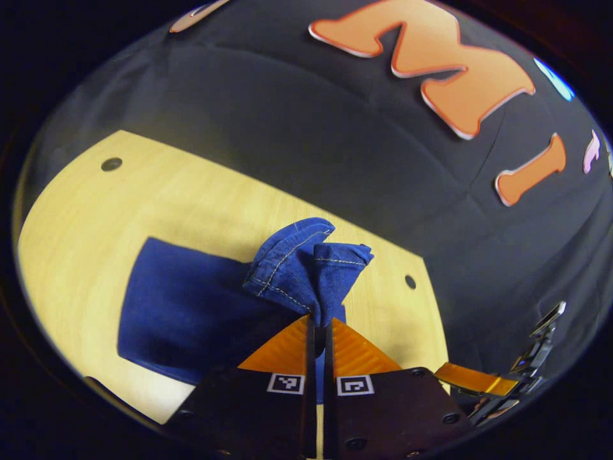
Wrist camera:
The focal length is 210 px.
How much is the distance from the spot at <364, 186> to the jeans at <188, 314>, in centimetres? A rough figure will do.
Around 45 cm, point to point.
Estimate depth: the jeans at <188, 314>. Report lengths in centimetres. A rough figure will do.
About 22 cm from the camera.
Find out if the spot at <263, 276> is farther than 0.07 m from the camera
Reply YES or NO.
YES.
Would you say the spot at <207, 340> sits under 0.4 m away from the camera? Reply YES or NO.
YES.
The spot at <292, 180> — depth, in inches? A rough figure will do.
18 in or so.
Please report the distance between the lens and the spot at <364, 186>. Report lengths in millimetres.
Roughly 463 mm from the viewpoint.
